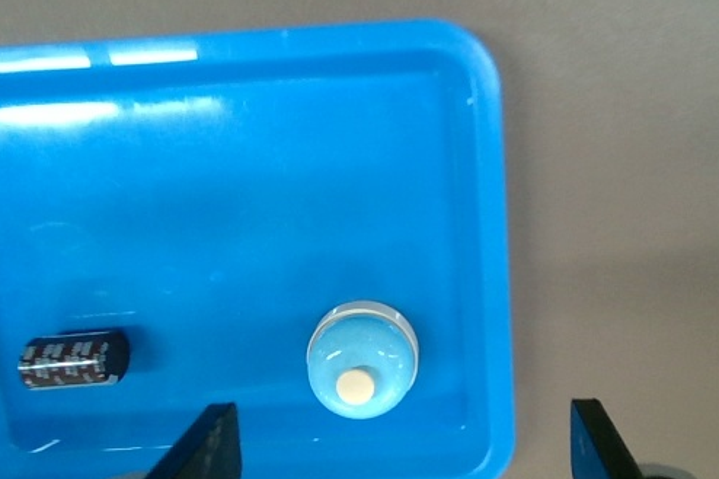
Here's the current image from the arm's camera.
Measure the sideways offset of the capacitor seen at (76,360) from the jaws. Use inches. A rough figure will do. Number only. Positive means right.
-7
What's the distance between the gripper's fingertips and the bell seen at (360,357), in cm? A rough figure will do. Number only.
14
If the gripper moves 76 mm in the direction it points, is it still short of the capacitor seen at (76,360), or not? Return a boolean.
true
